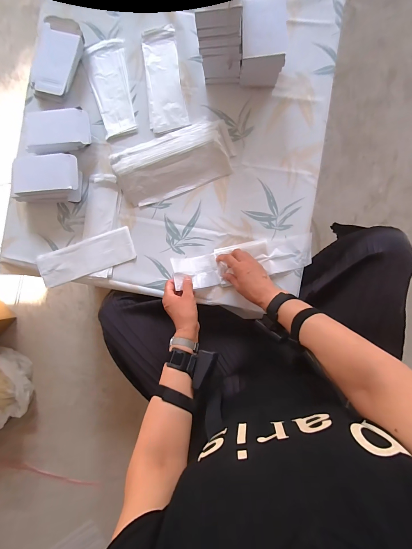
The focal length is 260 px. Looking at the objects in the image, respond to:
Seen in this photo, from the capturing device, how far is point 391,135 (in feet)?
3.492

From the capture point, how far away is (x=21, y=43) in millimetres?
1266

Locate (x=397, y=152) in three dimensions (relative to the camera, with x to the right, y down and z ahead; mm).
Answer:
(793, -504, 1058)

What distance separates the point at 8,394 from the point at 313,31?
1.622 meters

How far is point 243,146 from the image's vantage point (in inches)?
25.13

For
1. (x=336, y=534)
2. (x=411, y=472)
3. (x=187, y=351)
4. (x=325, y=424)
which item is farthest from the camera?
(x=187, y=351)

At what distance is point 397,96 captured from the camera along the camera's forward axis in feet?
3.618

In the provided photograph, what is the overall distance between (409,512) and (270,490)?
0.100 metres

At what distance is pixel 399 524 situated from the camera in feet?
0.581

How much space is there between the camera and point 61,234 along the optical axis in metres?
0.681

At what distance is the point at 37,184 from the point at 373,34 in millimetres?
1547

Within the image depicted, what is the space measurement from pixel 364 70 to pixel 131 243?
131.1 cm

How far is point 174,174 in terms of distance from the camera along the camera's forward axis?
0.624 m

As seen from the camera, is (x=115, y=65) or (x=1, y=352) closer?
(x=115, y=65)

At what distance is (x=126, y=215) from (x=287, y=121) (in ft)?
1.535

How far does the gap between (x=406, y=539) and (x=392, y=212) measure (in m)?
1.182

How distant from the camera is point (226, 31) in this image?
52.2 centimetres

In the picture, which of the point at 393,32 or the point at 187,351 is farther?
the point at 393,32

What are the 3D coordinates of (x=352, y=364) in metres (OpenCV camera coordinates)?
(0.200, 0.123, 0.350)

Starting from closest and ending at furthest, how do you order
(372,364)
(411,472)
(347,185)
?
(411,472) → (372,364) → (347,185)

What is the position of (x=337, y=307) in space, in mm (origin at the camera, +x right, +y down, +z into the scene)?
(277, 71, 540)

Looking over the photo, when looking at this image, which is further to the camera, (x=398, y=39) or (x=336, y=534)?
(x=398, y=39)

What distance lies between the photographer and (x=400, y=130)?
1.066 metres
